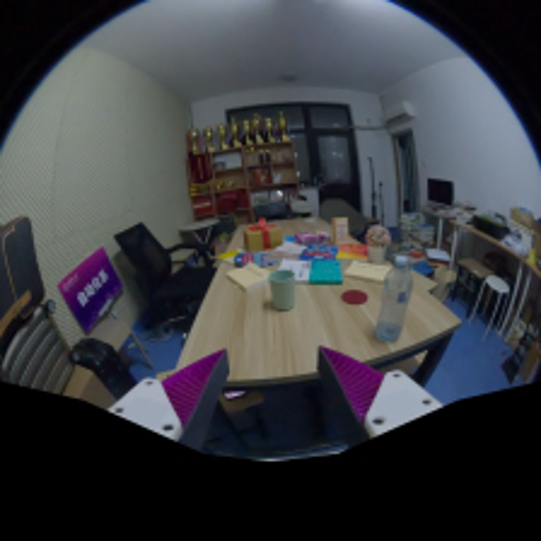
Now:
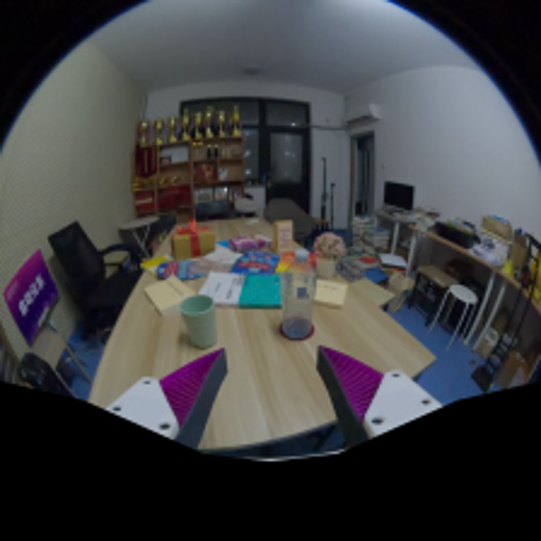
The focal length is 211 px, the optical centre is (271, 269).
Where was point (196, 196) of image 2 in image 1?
[253, 199]
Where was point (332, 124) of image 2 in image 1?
[373, 124]
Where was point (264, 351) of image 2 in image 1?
[331, 311]
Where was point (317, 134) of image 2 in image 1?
[360, 134]
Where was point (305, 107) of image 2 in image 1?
[345, 109]
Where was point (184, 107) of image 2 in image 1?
[230, 115]
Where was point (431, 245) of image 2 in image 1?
[471, 239]
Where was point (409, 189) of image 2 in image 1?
[448, 185]
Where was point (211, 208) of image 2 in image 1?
[269, 210]
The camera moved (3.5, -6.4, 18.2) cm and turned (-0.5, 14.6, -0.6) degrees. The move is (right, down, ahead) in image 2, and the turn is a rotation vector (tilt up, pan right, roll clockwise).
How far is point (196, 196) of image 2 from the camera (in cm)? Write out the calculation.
Same point in image 1: (253, 199)
Lens distortion: too large to triangulate
Estimated depth ≈ 312.0 cm
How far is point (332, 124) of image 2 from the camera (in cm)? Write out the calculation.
Same point in image 1: (373, 124)
Lens distortion: too large to triangulate
Estimated depth ≈ 330.6 cm
